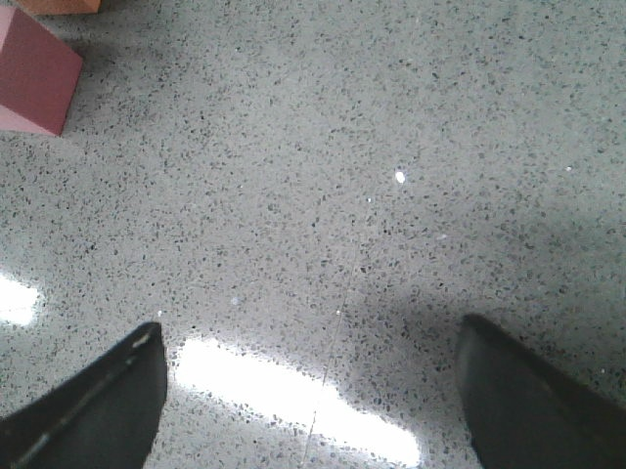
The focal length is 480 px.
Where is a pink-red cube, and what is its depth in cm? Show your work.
Location: (34, 73)
Edge pixels: (41, 25), (41, 132)
Size in pixels = 132 − 25 = 107 px
Real size ≈ 6.7 cm
Depth = focal length × real size ÷ size in pixels = 480 × 6.7 ÷ 107 = 30.1 cm
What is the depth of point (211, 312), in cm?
27.7
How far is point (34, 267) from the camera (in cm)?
31.5
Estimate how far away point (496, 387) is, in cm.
9.5
